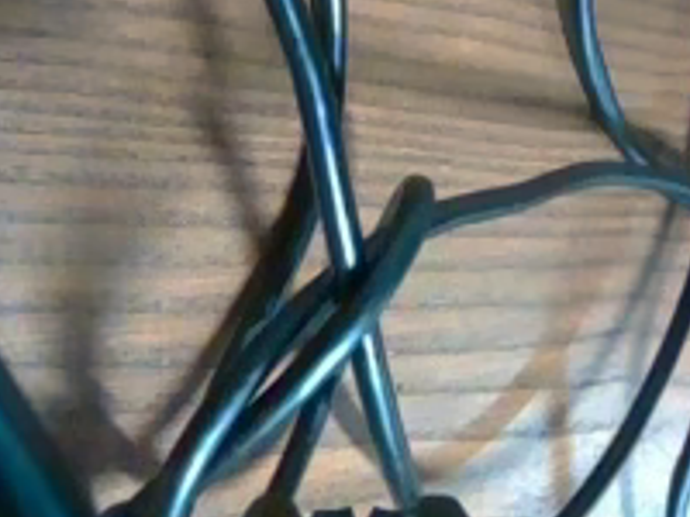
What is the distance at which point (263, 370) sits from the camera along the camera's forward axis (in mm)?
171

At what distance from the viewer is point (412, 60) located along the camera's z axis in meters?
0.19

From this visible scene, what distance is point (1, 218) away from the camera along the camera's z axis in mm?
147

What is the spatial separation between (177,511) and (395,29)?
0.08m

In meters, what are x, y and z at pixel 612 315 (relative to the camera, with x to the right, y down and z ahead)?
(0.059, 0.012, 0.249)

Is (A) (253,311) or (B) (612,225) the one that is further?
(B) (612,225)

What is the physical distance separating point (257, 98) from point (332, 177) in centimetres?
1.7

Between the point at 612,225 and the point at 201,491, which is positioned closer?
the point at 201,491

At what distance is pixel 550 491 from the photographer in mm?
248

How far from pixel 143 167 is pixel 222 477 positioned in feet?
0.17

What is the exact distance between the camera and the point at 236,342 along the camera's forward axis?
0.18 m

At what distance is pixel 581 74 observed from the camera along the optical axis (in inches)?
8.61

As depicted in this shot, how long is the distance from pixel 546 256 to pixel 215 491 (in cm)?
8.6

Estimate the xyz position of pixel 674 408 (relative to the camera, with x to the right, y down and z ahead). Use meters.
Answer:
(0.081, 0.036, 0.276)

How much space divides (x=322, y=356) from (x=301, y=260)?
20 millimetres

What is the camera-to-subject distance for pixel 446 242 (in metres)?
0.21

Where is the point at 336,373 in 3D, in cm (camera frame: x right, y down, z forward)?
(-0.1, 1.7, 17.3)

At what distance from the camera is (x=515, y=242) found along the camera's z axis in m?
0.22

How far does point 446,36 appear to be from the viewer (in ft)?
0.64

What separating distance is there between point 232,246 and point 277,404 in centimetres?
2.5
